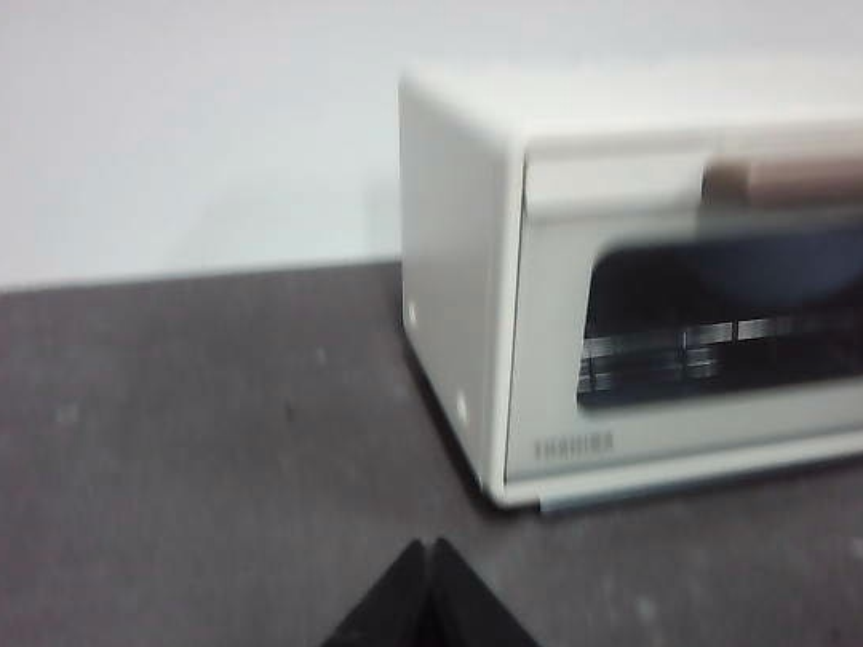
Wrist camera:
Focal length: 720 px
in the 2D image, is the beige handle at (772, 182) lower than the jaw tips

no

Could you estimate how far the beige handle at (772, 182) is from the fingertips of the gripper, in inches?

8.6 in

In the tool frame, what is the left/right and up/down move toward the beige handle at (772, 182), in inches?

right: 4.9 in; up: 1.8 in

